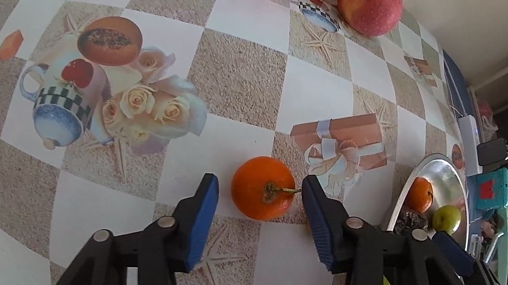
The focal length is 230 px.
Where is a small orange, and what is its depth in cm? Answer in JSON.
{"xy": [263, 185], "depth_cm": 10.8}
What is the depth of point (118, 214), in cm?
10.0
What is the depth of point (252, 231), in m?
0.12
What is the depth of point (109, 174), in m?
0.10
